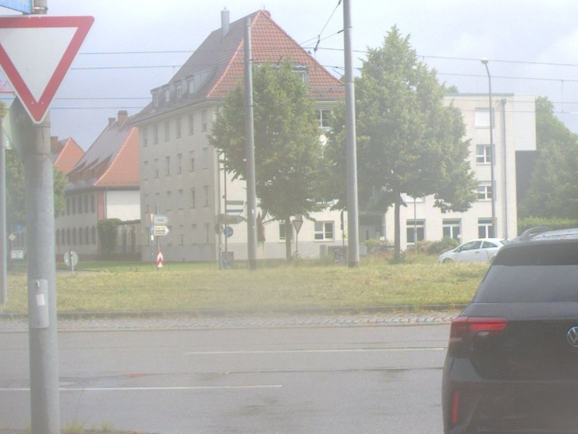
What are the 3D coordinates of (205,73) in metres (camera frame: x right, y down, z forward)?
(-0.57, -0.98, 12.17)

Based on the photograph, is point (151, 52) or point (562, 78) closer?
point (151, 52)

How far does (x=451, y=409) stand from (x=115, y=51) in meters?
3.92

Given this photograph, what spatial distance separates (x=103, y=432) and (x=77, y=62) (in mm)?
2694

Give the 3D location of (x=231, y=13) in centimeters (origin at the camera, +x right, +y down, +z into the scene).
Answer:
(-40, -138, 1212)

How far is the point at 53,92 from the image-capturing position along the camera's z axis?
12.1 meters

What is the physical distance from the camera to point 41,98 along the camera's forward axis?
1207 centimetres

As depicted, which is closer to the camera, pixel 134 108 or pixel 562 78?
pixel 134 108

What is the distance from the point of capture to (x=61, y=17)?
12.3 m

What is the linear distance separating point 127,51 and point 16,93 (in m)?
0.90

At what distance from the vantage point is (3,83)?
40.6 ft

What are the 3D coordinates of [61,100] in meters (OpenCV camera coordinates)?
(-1.55, -0.78, 12.12)

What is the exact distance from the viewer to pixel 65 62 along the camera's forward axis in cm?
1211

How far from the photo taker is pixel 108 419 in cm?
1210

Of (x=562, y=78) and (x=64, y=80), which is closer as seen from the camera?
(x=64, y=80)

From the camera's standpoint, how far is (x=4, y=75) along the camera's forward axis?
12.4m

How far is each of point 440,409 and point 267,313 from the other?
18.1m

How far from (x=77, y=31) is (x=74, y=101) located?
478mm

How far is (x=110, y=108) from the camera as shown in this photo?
12.2 m

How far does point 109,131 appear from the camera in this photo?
39.8ft

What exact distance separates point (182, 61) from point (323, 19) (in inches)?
39.3
